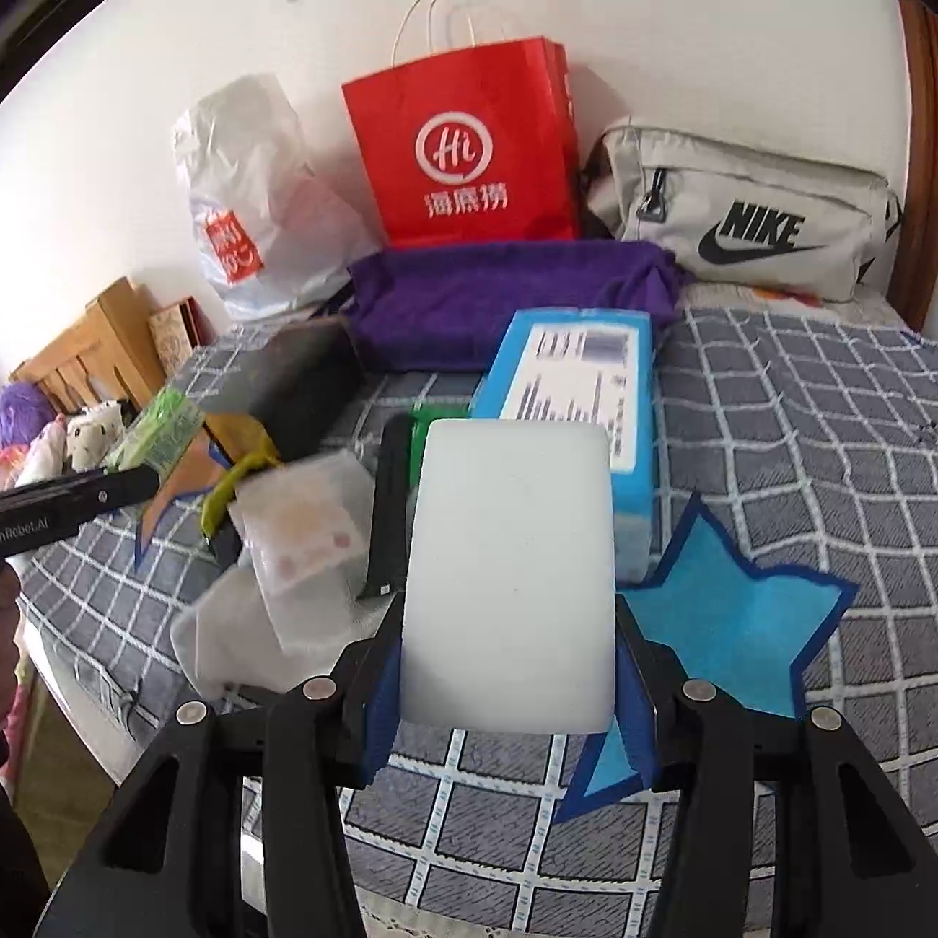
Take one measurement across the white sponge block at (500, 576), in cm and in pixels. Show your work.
True size ≈ 5.0 cm
Endpoints: (408, 574), (614, 579)
Size in pixels = √((614 - 408)² + (579 - 574)²) = 206 px
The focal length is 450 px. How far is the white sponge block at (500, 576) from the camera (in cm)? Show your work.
Depth = focal length · true size / size in pixels = 450 · 5.0 / 206 = 10.9 cm
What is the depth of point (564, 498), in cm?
10.9
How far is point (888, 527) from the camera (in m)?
0.192
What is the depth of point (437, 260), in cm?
46.0
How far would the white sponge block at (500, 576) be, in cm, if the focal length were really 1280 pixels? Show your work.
Depth = focal length · true size / size in pixels = 1280 · 5.0 / 206 = 31.1 cm
